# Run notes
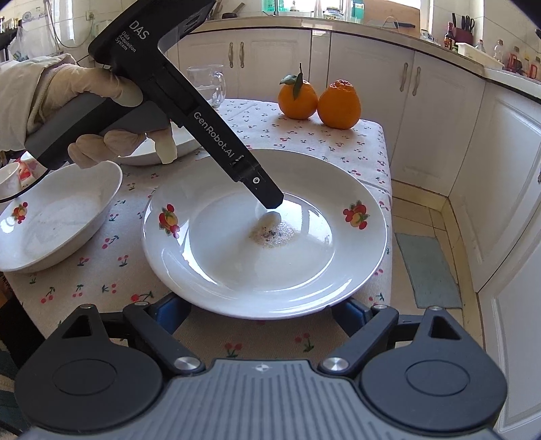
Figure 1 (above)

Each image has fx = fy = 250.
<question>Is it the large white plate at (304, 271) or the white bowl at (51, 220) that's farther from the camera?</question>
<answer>white bowl</answer>
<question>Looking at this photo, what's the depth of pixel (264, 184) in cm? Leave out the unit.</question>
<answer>17.4</answer>
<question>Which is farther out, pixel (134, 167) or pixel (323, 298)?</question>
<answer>pixel (134, 167)</answer>
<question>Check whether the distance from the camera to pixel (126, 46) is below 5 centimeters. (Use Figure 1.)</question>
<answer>no</answer>
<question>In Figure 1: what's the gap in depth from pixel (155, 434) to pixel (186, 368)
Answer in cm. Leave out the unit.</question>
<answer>2.2</answer>
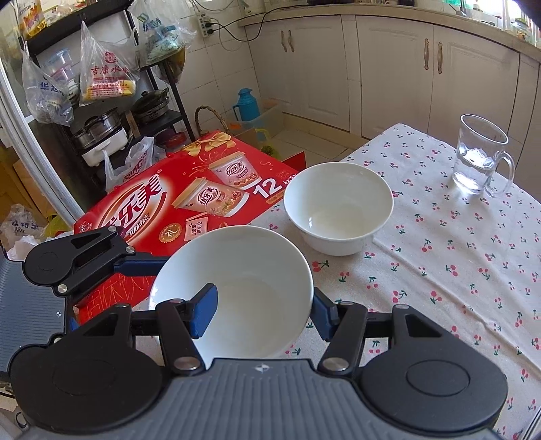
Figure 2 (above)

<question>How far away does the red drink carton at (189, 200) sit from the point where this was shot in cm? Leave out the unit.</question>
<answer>42.0</answer>
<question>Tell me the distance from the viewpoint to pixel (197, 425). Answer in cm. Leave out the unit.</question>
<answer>3.6</answer>
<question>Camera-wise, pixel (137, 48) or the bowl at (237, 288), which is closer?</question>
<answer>bowl at (237, 288)</answer>
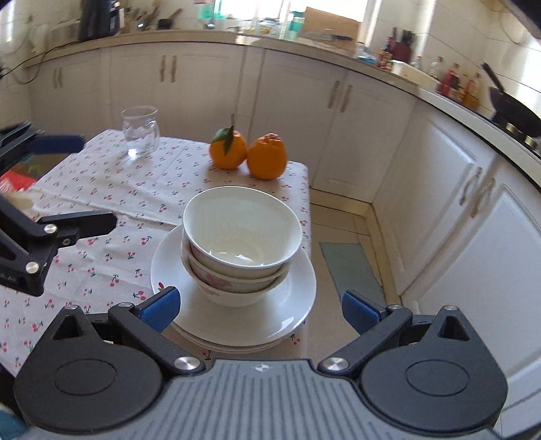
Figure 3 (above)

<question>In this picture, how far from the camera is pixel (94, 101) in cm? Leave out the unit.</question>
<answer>110.0</answer>
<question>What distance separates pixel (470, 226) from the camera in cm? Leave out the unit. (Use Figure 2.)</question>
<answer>24.0</answer>
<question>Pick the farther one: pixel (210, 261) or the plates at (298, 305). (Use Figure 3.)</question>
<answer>plates at (298, 305)</answer>
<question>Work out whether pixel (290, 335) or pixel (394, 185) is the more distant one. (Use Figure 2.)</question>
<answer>pixel (394, 185)</answer>
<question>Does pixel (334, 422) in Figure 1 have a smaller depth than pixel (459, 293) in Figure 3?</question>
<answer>yes</answer>
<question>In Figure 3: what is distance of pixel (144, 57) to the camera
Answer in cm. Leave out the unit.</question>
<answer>93.9</answer>
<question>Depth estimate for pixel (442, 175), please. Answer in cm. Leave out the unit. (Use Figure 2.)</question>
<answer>30.8</answer>
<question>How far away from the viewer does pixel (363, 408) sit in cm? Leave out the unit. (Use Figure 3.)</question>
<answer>3.8</answer>
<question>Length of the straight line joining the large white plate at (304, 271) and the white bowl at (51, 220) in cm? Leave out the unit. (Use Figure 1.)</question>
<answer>28.4</answer>
